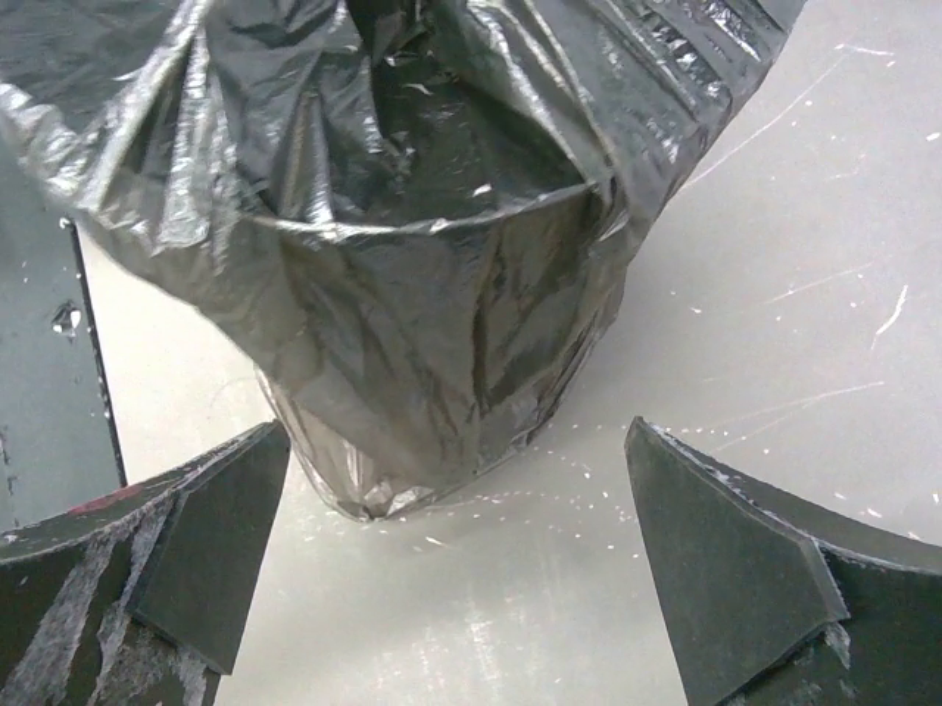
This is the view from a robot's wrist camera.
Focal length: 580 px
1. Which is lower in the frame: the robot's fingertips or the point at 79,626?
The point at 79,626 is lower in the frame.
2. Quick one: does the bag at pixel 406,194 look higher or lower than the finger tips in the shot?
In the shot, the bag at pixel 406,194 appears higher than the finger tips.
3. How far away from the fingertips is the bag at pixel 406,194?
The fingertips are 63 millimeters from the bag at pixel 406,194.
